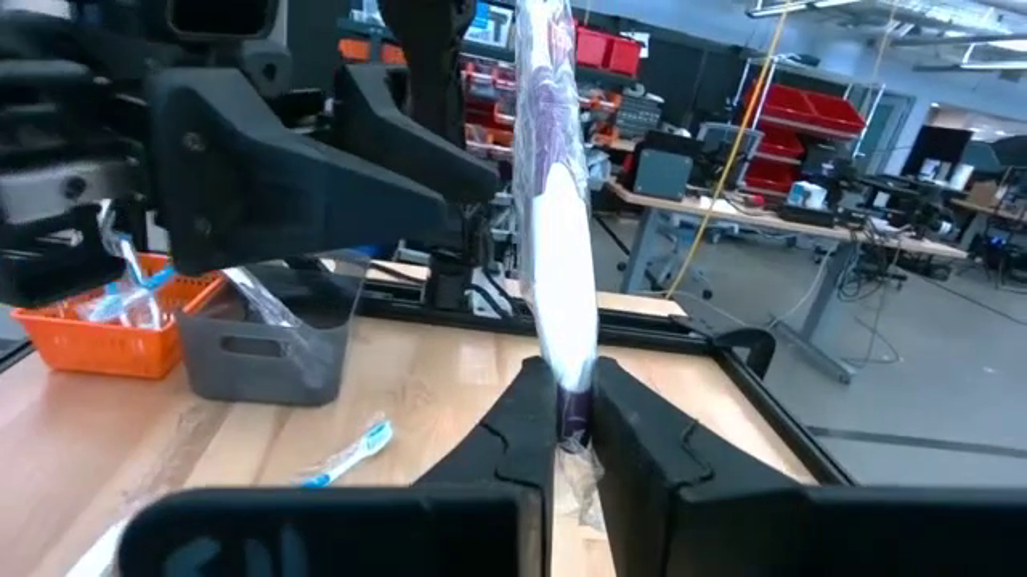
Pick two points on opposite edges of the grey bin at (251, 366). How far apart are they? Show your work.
Real size ≈ 12.9 cm
Edge pixels: (183, 347), (349, 329)
Size in the image = √((349 − 183)² + (347 − 329)²) = 167 px
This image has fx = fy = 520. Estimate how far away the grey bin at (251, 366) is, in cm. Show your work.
Distance from the camera = focal length × real size ÷ size in the image = 520 × 12.9 ÷ 167 = 40.2 cm
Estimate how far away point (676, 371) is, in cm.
64.6
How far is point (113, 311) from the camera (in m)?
0.43
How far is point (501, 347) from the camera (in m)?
0.62
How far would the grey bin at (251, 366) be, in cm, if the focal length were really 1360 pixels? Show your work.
Distance from the camera = focal length × real size ÷ size in the image = 1360 × 12.9 ÷ 167 = 105.1 cm
